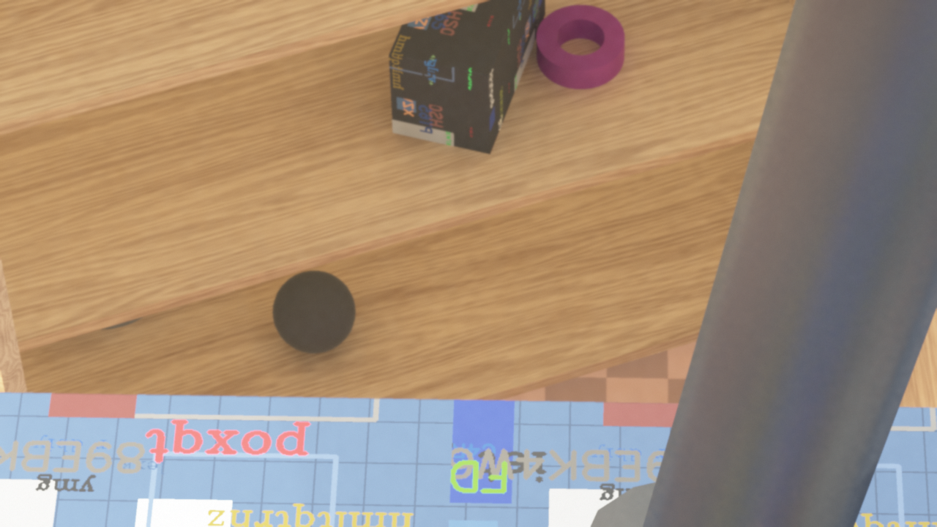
For my depth test, please say which of the surface at (511,228) and the surface at (129,478) is the farther object. -> the surface at (511,228)
what is the distance from camera to the surface at (695,320) minus the distance to the surface at (336,493)
Round it. -> approx. 1.1 m
Guess how far the surface at (523,170) is from the lens. Round it. -> approx. 2.2 m
Let me know whether the surface at (681,364) is farther from the camera than 1 m. Return a boolean. -> true
how far away is the surface at (54,193) from the camera in this shot
Round it. -> approx. 2.2 m
Please determine how far apart the surface at (54,193) and the surface at (523,170) are. Round it. -> approx. 0.3 m
Measure the straight-line distance from the surface at (511,228) to the surface at (336,493). Round it. -> approx. 1.1 m
